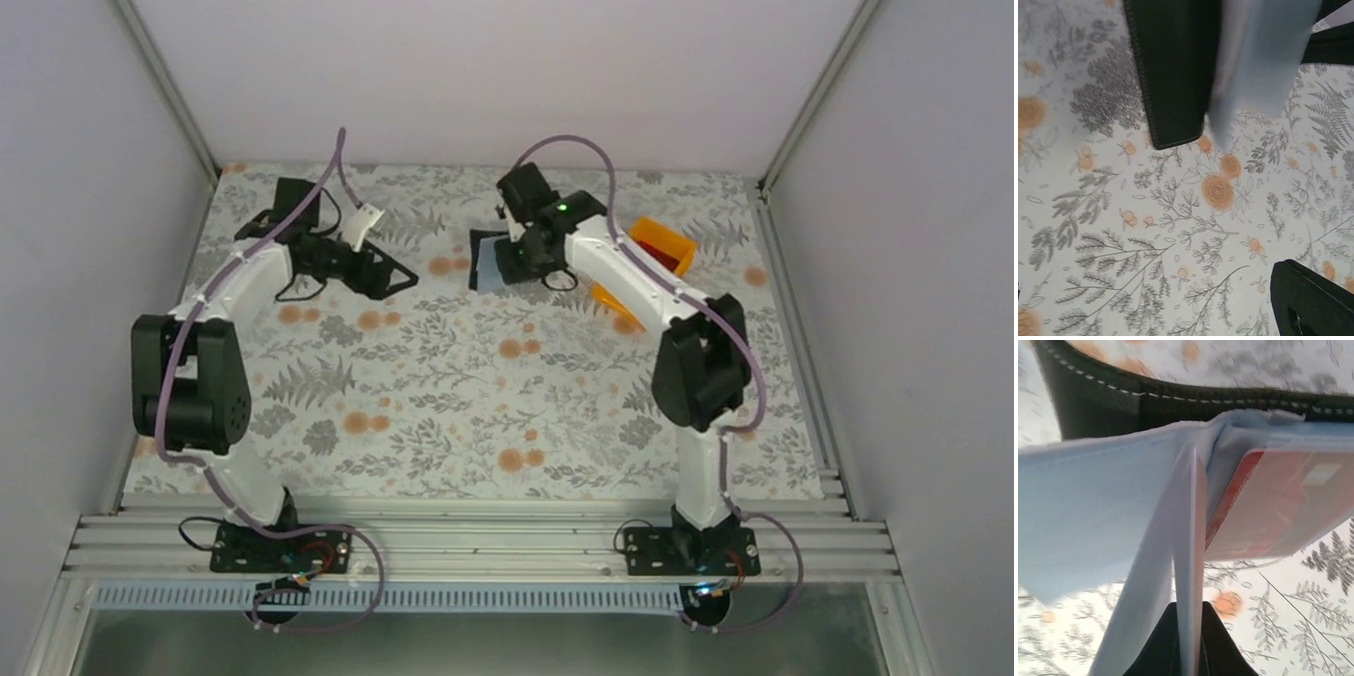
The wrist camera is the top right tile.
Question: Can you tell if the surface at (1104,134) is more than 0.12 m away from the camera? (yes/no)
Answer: Yes

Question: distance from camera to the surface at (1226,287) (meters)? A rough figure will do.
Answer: 0.29

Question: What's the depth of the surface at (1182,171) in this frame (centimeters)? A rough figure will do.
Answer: 31

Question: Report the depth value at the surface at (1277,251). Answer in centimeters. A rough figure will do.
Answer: 34

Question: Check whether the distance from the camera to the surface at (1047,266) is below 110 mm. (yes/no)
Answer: No

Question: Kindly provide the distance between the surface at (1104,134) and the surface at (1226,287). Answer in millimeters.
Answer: 183

